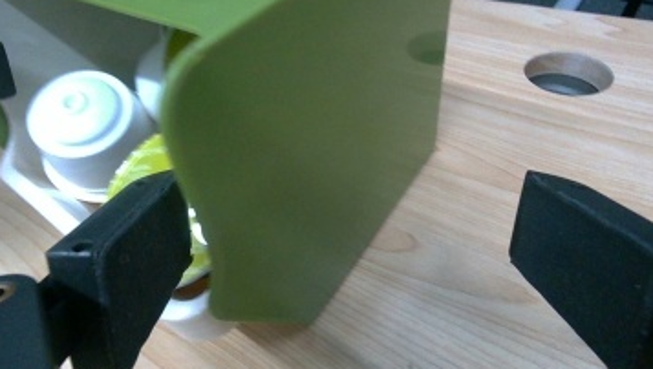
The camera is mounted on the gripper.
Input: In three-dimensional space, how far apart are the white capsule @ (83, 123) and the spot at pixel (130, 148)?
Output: Roughly 0.018m.
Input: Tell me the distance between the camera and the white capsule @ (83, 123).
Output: Roughly 0.137m.
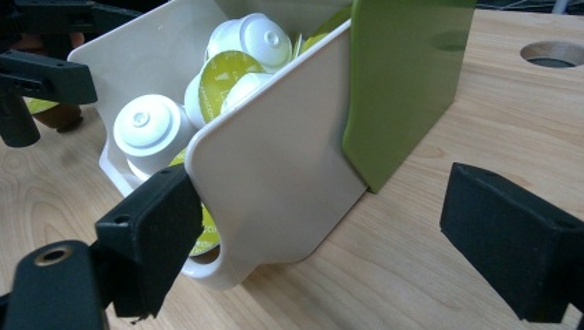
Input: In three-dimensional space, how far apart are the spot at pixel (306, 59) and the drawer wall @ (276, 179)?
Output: Roughly 0.041m.
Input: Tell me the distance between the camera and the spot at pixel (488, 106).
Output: Roughly 0.231m.
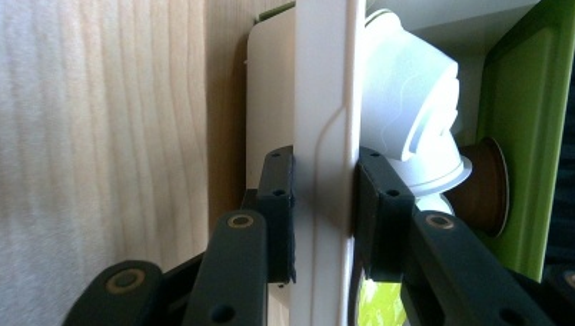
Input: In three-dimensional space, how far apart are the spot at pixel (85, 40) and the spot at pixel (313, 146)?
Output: Roughly 0.064m.
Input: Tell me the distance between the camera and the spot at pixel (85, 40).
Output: Roughly 0.078m.
